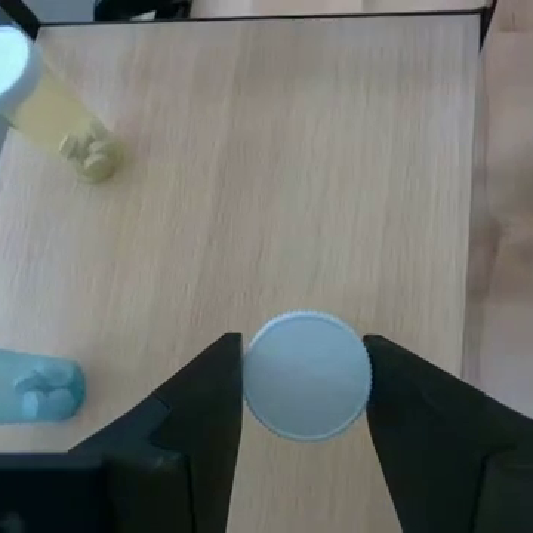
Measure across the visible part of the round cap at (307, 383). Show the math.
True span ≈ 2.6 cm
Opposite edges: (307, 311), (307, 440)
Span in pixels = 440 - 311 = 129 px
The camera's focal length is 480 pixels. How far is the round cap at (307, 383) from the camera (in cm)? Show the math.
Depth = focal length * true span / span in pixels = 480 * 2.6 / 129 = 9.7 cm
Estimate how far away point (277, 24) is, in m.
0.20
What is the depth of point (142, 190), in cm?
19.3
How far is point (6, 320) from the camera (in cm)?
19.1
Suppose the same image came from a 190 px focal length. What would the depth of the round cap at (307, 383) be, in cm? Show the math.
Depth = focal length * true span / span in pixels = 190 * 2.6 / 129 = 3.8 cm
